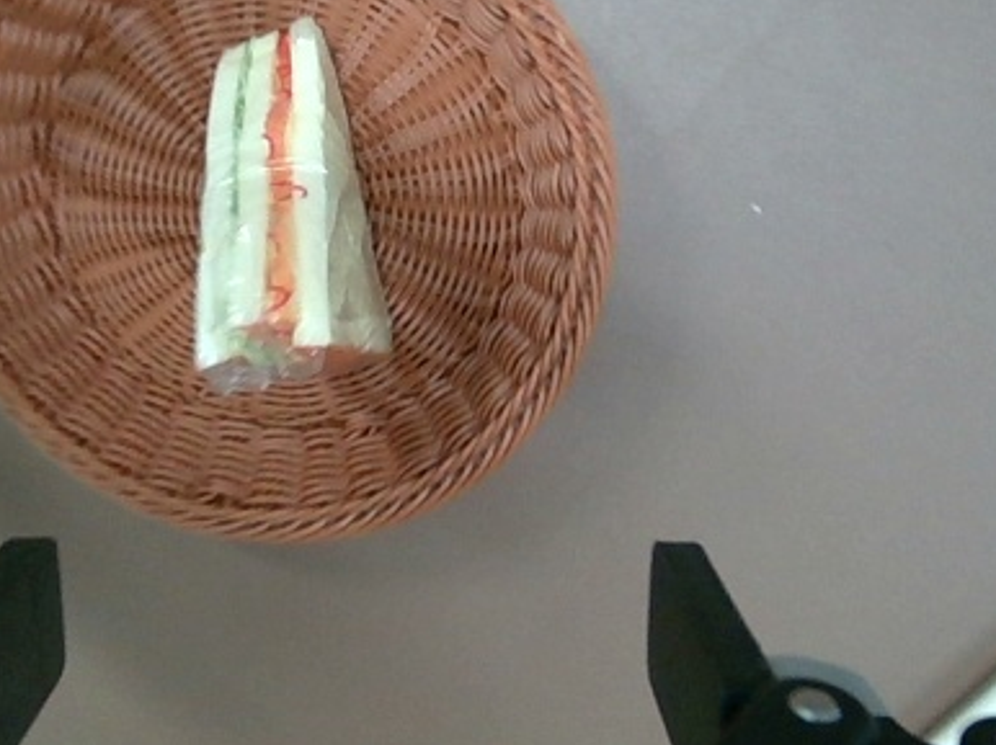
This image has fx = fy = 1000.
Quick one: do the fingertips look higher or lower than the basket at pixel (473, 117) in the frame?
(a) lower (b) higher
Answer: a
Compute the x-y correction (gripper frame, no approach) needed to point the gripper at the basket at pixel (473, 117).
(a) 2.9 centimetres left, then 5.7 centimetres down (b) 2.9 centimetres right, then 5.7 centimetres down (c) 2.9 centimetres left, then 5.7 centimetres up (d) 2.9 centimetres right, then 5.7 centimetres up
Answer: d
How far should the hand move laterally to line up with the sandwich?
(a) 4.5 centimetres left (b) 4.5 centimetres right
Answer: a
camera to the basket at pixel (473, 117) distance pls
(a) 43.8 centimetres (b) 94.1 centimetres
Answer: a
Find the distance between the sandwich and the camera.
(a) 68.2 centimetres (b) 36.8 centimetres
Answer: b
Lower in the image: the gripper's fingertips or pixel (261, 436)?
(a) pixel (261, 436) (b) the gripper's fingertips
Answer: b
